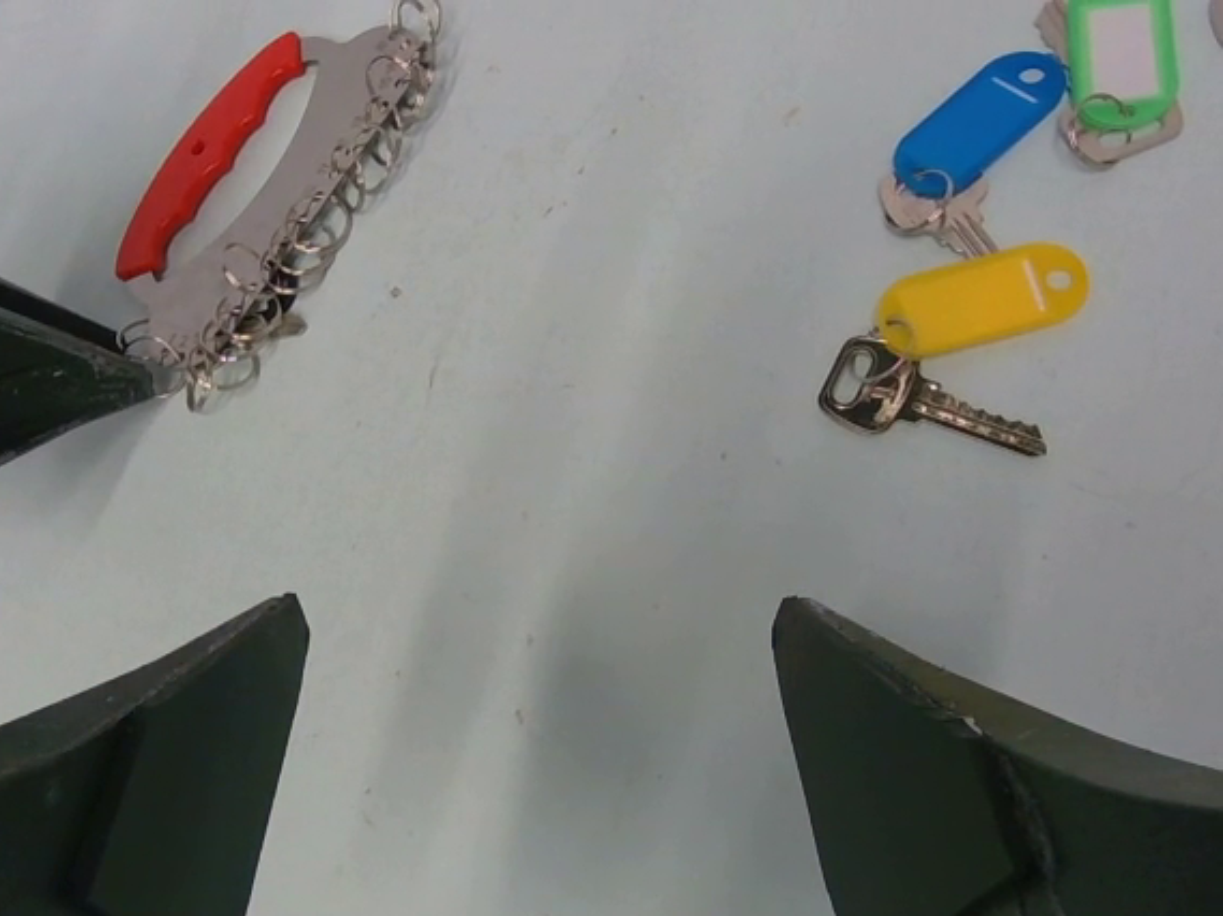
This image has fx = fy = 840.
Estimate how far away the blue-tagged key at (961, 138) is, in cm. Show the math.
Real span ≈ 5.1 cm
Edge pixels: (907, 188), (1052, 56)
Span in pixels = sqrt((1052 - 907)^2 + (188 - 56)^2) = 196 px
Depth = focal length * real span / span in pixels = 840 * 5.1 / 196 = 21.9 cm
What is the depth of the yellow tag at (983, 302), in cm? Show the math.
Real span ≈ 2.1 cm
Edge pixels: (972, 261), (993, 340)
Span in pixels = sqrt((993 - 972)^2 + (340 - 261)^2) = 82 px
Depth = focal length * real span / span in pixels = 840 * 2.1 / 82 = 21.5 cm
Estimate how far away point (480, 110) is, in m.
0.29
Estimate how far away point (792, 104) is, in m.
0.24
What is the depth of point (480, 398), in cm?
25.5
